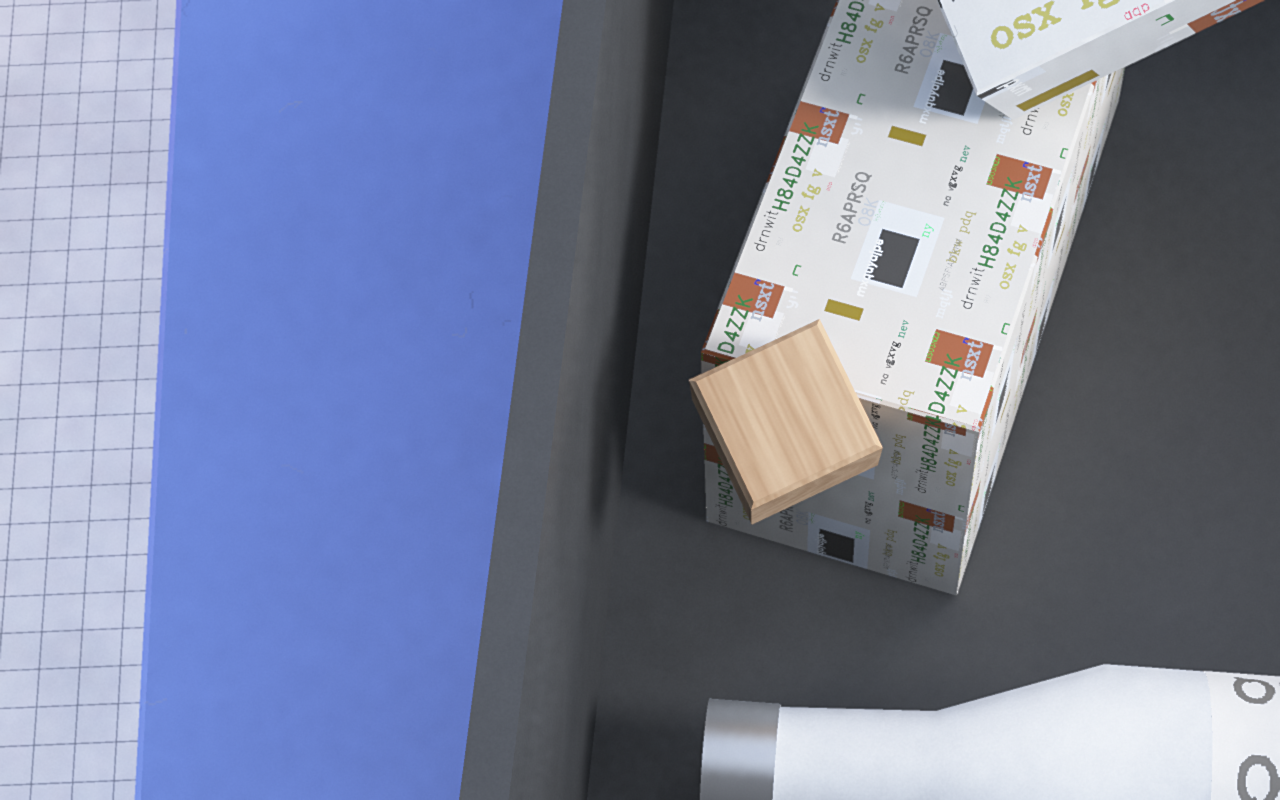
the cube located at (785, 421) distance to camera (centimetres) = 66.7
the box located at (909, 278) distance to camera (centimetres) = 71.0
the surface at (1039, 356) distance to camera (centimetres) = 80.3
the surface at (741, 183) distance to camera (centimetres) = 83.2
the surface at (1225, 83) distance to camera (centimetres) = 84.2
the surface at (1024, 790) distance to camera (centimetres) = 69.1
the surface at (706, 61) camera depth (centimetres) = 85.2
